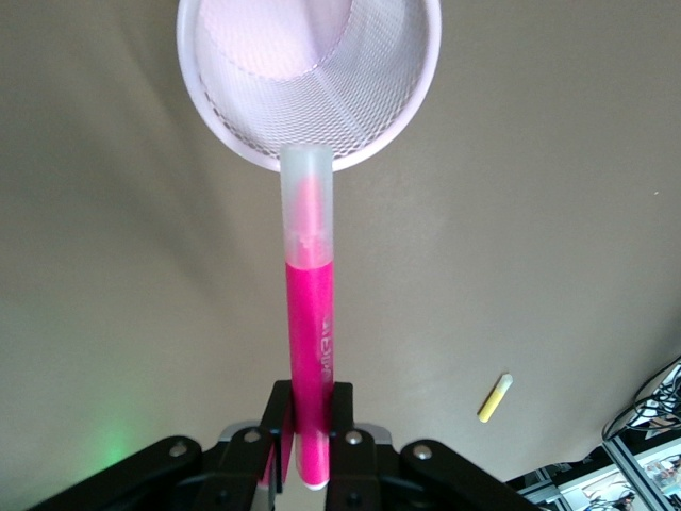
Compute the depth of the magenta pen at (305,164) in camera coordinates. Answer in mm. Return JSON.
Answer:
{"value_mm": 117}
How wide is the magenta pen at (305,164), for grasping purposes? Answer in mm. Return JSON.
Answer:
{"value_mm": 14}
